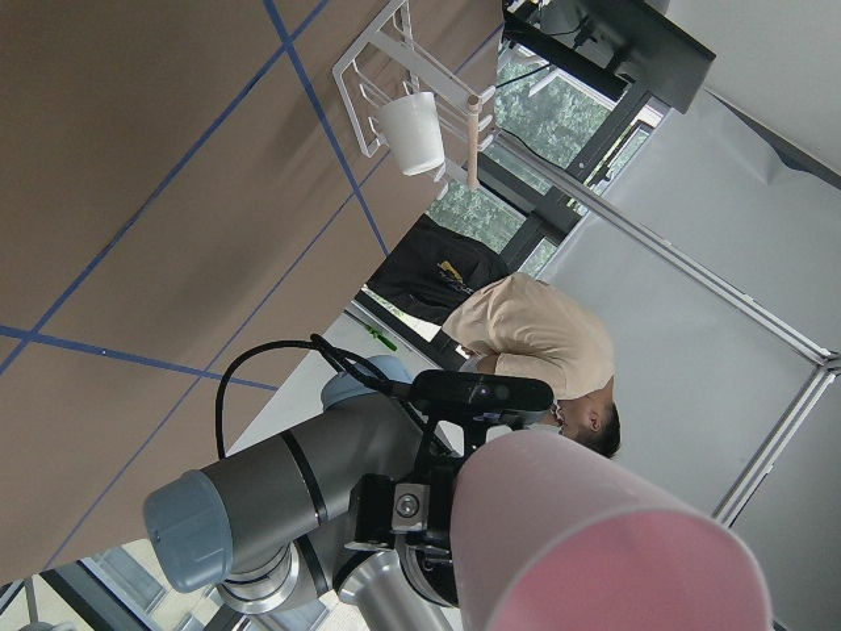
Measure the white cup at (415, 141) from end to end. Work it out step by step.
Physical size: about 8.8 cm
Endpoints: (401, 97), (425, 170)
Size in the image = sqrt((425 - 401)^2 + (170 - 97)^2) = 77 px
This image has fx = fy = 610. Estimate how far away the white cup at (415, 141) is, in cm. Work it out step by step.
Distance = focal length * physical size / size in the image = 610 * 8.8 / 77 = 69.7 cm
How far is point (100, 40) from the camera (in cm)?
46.2
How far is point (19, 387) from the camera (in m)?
0.640
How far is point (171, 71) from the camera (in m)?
0.539
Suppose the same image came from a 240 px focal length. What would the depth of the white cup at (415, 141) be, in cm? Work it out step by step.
Distance = focal length * physical size / size in the image = 240 * 8.8 / 77 = 27.4 cm
